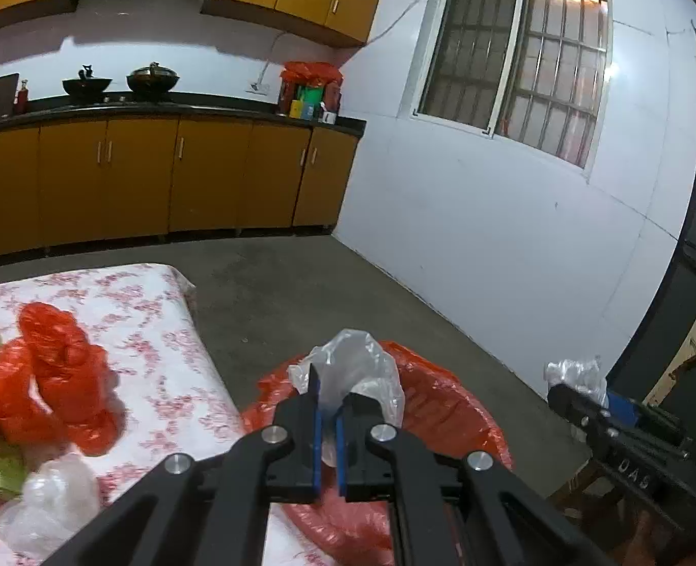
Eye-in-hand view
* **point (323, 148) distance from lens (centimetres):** 184.9
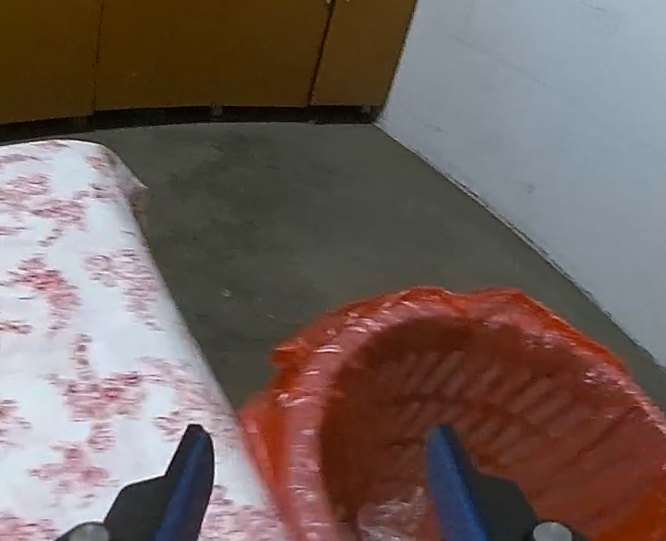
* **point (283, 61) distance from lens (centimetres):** 177.3
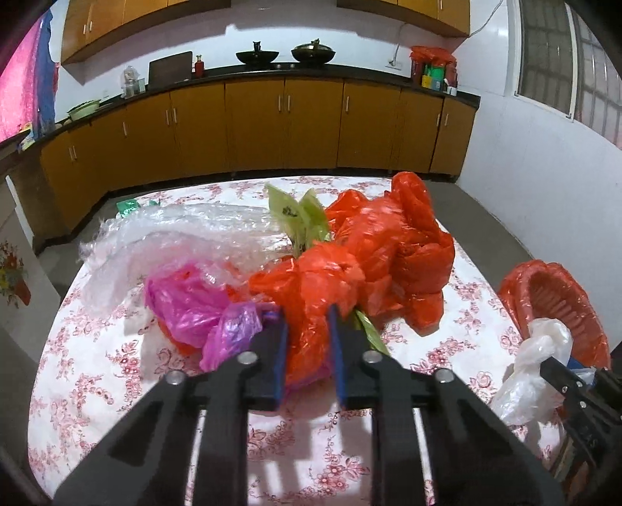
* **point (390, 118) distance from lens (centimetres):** 141.9
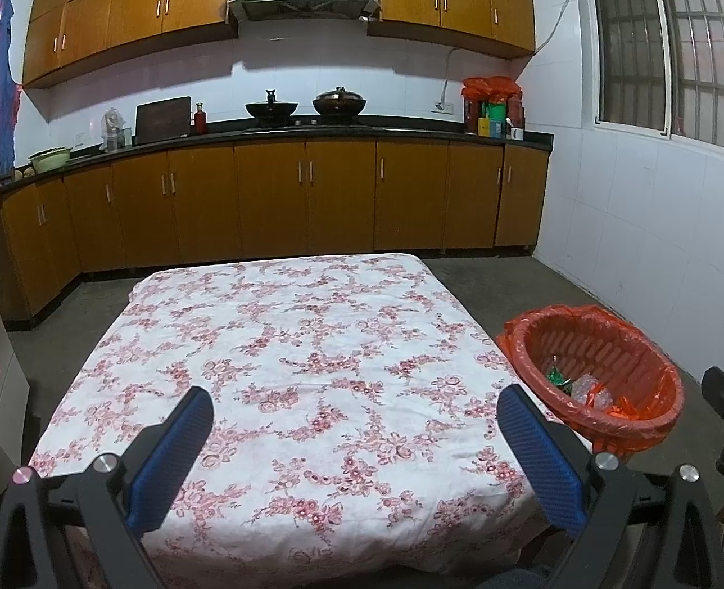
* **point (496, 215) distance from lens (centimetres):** 203.4
